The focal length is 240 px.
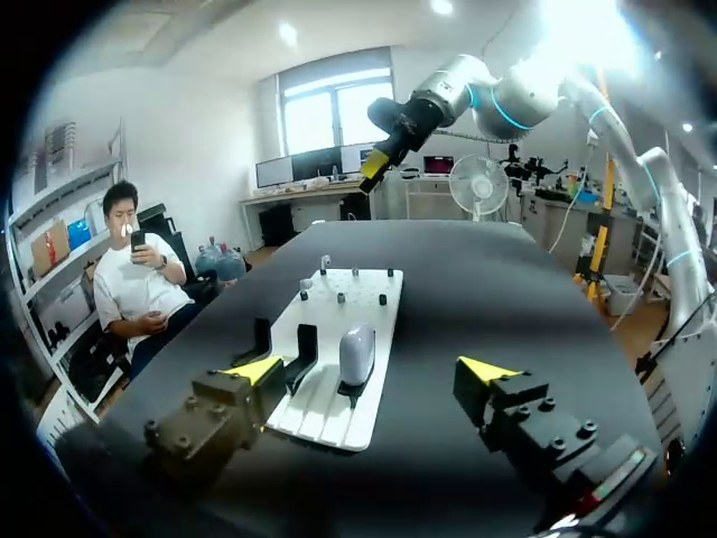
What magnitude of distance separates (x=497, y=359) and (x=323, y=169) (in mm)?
2702

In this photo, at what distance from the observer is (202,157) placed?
186.8cm

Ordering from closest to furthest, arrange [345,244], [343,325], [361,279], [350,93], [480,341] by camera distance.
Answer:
[480,341] < [343,325] < [361,279] < [345,244] < [350,93]

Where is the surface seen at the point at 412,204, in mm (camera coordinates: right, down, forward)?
(494, -782, 2543)

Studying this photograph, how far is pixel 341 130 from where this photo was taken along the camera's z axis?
261.9 centimetres

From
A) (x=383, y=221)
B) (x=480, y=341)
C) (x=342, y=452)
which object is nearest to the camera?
(x=342, y=452)

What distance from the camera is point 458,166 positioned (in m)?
1.091

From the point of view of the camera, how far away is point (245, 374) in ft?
0.261

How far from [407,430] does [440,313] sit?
0.555 ft

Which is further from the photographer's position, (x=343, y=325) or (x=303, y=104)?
(x=303, y=104)

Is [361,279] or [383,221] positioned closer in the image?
[361,279]

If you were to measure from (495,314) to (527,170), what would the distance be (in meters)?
1.680

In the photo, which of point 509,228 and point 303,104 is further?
point 303,104

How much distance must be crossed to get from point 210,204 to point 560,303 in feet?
9.471

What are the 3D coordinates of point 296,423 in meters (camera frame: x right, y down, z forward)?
(-0.062, 0.127, 0.165)

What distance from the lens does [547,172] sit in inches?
51.33

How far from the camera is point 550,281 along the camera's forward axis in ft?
1.076

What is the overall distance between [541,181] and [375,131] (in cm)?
197.9

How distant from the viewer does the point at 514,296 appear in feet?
1.010

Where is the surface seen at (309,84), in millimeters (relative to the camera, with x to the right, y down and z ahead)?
(-794, -2551, 2342)

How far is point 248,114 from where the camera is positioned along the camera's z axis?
91.67 inches

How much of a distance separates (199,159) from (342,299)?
2682 millimetres

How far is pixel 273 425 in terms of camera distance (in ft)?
0.533
